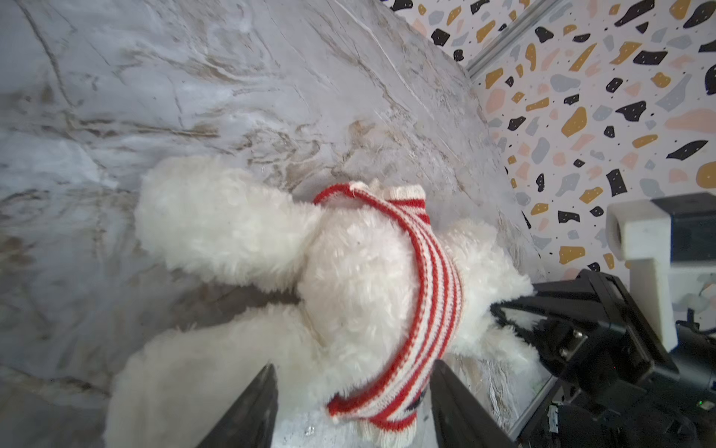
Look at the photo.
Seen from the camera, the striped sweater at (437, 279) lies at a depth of 15.5 cm.
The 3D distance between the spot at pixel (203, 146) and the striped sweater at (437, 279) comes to 19.5 cm.
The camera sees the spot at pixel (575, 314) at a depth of 18.7 cm.
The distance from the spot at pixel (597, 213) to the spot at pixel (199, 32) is 79.4 cm.
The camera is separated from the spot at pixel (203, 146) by 19.5 cm.
